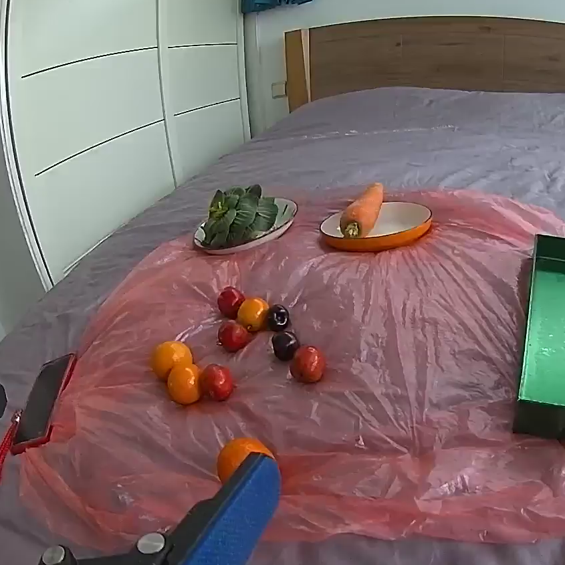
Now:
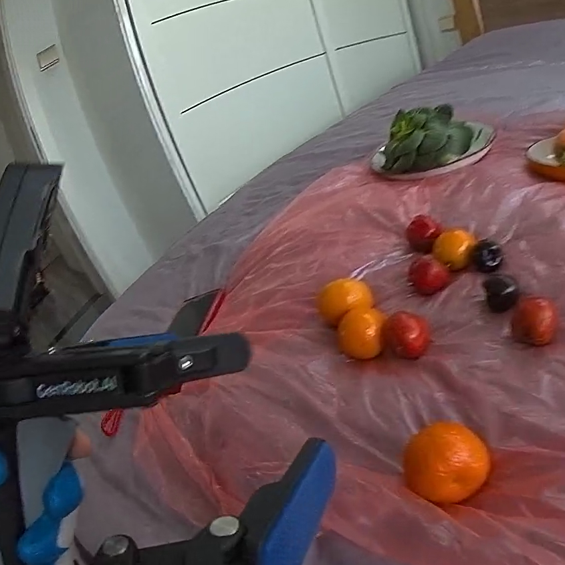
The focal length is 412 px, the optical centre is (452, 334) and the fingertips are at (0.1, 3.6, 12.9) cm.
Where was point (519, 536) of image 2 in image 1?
[296, 506]
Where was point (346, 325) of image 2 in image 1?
[173, 378]
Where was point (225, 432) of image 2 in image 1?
[92, 466]
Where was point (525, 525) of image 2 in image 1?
[302, 501]
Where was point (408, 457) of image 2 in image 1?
[220, 465]
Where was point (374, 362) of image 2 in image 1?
[195, 405]
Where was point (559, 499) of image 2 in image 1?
[324, 482]
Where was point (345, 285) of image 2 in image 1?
[171, 347]
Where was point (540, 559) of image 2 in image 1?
[312, 519]
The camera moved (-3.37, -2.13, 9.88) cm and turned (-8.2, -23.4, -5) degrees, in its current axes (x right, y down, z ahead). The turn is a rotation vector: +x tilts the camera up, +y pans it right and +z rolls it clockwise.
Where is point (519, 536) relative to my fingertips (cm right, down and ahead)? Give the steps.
Same point in image 1: (296, 506)
Lens distortion: significant, but it mostly cancels in the depth
Without the rotation = (296, 506) rotated by (8.2, 23.4, 5) degrees = (464, 425)
Disparity in y = 425 - 536 = -111 px
Pixels from centre = 425 - 334 = 91 px
Depth = (focal length × move down - pixels from centre × move ahead) / disparity = (412 × (-2.13) - 91 × 9.88) / (-111) = (-877.56 - 899.08) / (-111) = -1776.64 / (-111) = 16.0 cm
Right of the camera ≈ 2.8 cm
Down from the camera ≈ 8.7 cm
Offset = (right, down, depth) - fingertips = (2.8, 8.7, 16.0) - (0.1, 3.6, 12.9) = (2.7, 5.1, 3.1) cm
If I closed now, would that point be between the fingertips? no
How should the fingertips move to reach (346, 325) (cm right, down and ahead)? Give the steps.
Same point in image 1: (173, 378)
Lens distortion: too large to triangulate
Estimated depth ≈ 30.5 cm
Right of the camera ≈ -8.0 cm
Down from the camera ≈ -0.6 cm
Offset = (right, down, depth) - fingertips = (-8.0, -0.6, 30.5) - (0.1, 3.6, 12.9) = (-8.1, -4.2, 17.6) cm
If I closed now, would that point be between the fingertips? no
